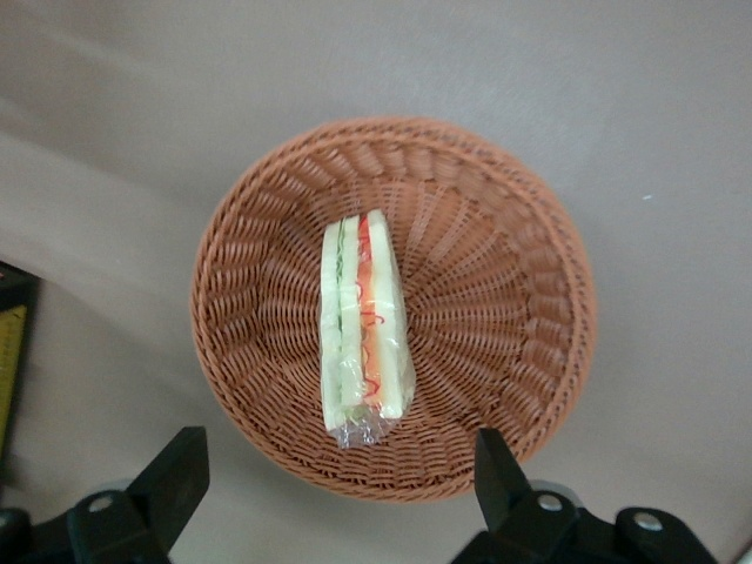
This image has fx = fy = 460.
the basket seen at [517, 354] L/R of the gripper: Right
sensor-to-basket distance: 364 millimeters
